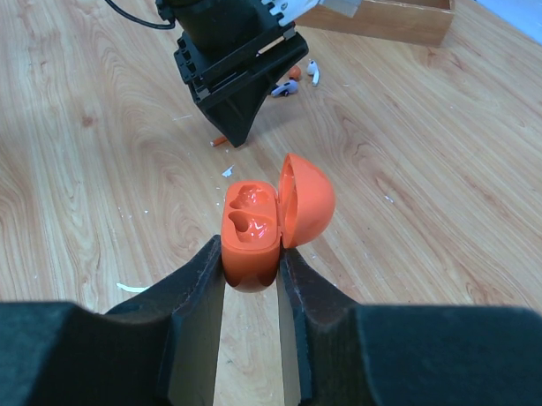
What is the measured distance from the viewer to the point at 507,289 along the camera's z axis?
0.288 metres

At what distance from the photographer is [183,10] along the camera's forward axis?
231mm

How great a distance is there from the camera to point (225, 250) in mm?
113

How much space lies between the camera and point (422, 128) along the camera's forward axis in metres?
0.383

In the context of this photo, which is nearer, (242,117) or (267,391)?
(267,391)

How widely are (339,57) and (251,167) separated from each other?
21.2cm

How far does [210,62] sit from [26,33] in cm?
36.7

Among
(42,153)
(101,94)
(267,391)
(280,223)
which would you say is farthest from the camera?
(101,94)

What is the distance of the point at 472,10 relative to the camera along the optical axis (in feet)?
1.701

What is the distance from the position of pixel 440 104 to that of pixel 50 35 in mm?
514

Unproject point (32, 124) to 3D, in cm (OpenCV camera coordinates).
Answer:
(-26.3, -8.7, 36.9)

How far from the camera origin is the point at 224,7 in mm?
234

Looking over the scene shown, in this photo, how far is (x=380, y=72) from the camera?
0.432 metres

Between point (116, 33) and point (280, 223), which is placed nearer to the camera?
point (280, 223)

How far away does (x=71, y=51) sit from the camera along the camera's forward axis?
17.22 inches

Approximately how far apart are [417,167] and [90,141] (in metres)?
0.343

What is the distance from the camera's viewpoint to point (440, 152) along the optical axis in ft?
1.199

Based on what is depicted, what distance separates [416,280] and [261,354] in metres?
0.142

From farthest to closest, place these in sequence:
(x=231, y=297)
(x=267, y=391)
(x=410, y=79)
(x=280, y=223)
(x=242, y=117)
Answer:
1. (x=410, y=79)
2. (x=242, y=117)
3. (x=231, y=297)
4. (x=267, y=391)
5. (x=280, y=223)

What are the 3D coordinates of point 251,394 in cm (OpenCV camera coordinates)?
(-1.4, 13.5, 24.1)

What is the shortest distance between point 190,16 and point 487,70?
1.305 ft

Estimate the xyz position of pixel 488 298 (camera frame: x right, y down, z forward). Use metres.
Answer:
(0.179, 0.079, 0.283)
